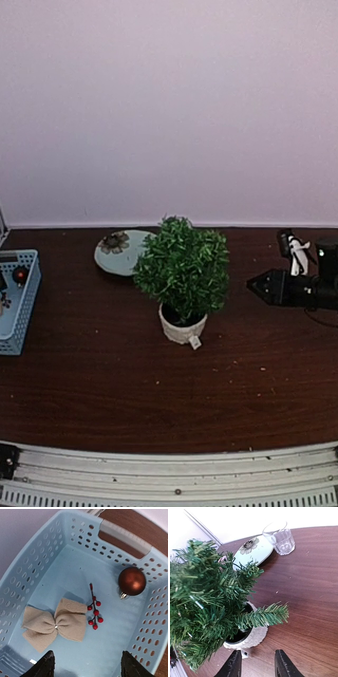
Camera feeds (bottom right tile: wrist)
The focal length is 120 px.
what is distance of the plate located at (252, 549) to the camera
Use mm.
about 470 mm
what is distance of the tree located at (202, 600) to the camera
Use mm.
about 111 mm
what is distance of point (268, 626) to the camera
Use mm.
about 270 mm
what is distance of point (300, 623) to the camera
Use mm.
about 231 mm
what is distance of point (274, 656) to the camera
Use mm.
about 224 mm
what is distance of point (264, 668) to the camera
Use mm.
about 220 mm
